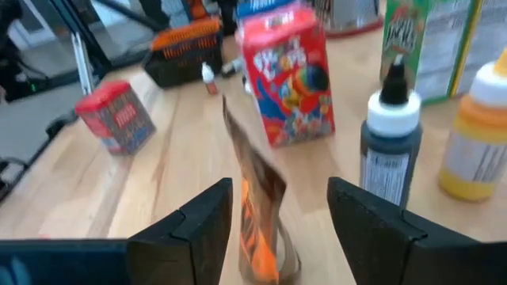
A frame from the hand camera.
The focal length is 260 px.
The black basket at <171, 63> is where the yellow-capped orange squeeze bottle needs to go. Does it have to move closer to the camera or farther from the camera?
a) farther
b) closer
a
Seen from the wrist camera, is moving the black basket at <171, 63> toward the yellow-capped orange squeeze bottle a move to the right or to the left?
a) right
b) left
a
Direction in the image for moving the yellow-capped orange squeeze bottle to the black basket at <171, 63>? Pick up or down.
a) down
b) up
b
